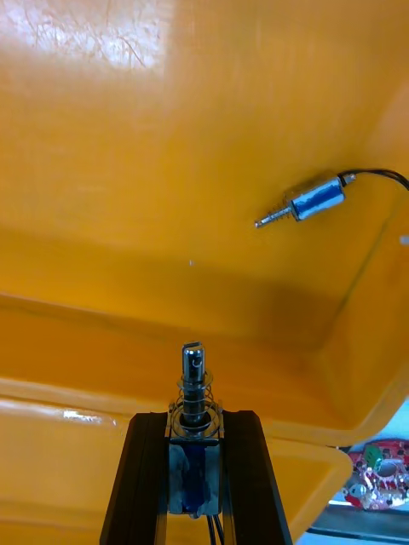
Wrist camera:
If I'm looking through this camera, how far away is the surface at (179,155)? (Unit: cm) Estimated at 19.2 cm.
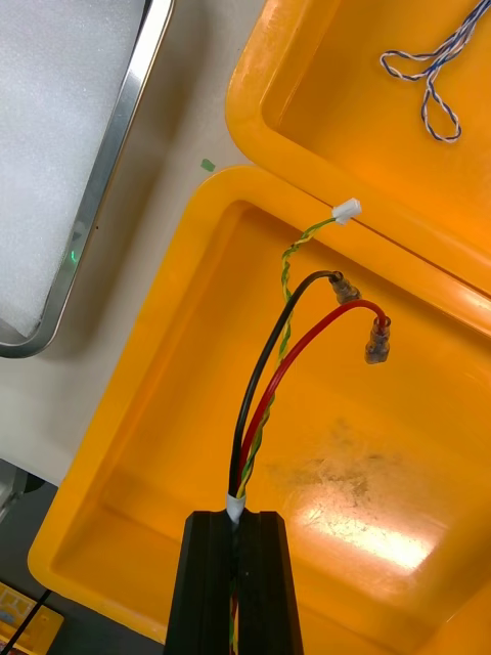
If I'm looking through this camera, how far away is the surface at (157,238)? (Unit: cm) Estimated at 25.7 cm.
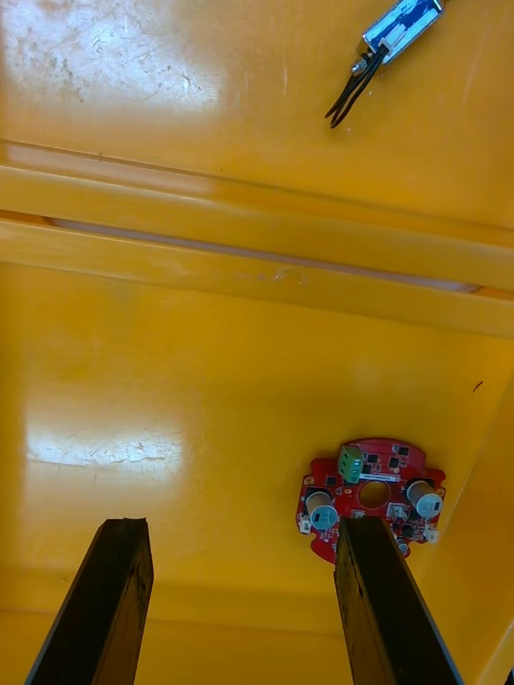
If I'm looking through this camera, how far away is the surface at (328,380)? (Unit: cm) Estimated at 23.8 cm.
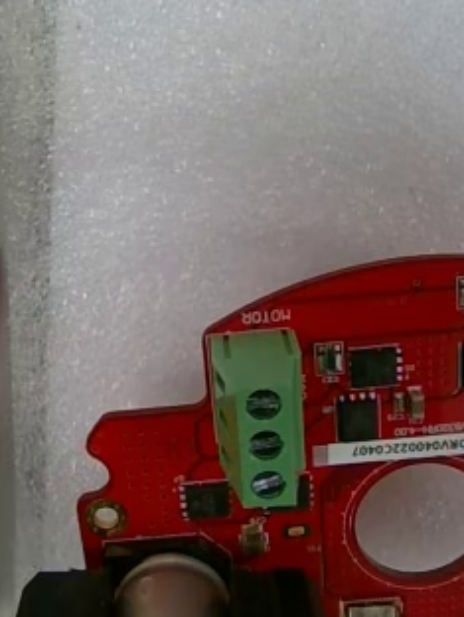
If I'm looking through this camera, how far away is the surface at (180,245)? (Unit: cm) Estimated at 11.7 cm.
